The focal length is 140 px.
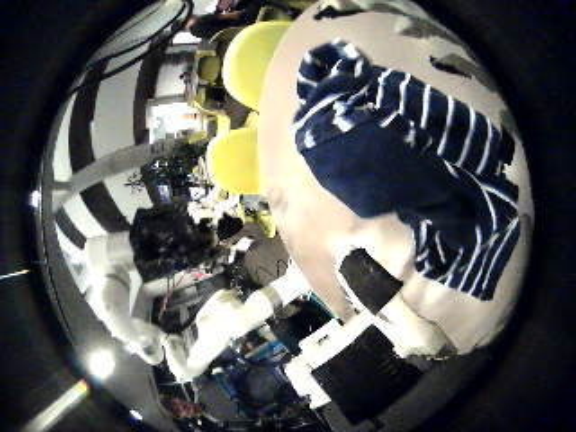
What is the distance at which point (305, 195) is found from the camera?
0.986 ft

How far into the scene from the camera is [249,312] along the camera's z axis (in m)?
0.34

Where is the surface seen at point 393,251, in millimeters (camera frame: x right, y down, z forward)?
(174, 61, 175)

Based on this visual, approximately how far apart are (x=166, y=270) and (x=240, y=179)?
83.7 cm

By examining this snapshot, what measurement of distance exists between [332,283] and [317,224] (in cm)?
15.3

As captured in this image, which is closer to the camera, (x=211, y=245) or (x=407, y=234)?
(x=407, y=234)

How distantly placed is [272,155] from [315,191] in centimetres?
16.8

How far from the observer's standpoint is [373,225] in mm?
196

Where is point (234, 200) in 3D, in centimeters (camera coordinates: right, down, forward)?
(-9.1, -2.2, 24.2)

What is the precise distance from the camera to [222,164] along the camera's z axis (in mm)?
810

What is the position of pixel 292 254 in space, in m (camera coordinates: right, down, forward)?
(0.025, 0.127, 0.399)

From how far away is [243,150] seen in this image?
2.695 ft

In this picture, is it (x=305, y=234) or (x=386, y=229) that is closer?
(x=386, y=229)

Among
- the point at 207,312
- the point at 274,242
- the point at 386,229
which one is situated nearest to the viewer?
the point at 386,229

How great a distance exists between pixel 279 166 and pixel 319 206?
151 mm

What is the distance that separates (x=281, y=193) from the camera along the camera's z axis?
36.6cm

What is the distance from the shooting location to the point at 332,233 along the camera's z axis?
0.875 ft

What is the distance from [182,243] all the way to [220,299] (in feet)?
0.92

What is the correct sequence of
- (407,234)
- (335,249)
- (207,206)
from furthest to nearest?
(335,249), (207,206), (407,234)

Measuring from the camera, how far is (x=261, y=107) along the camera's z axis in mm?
332

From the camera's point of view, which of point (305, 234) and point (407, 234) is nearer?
point (407, 234)

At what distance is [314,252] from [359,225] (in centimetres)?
14.2

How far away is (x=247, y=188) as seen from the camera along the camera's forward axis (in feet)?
3.18
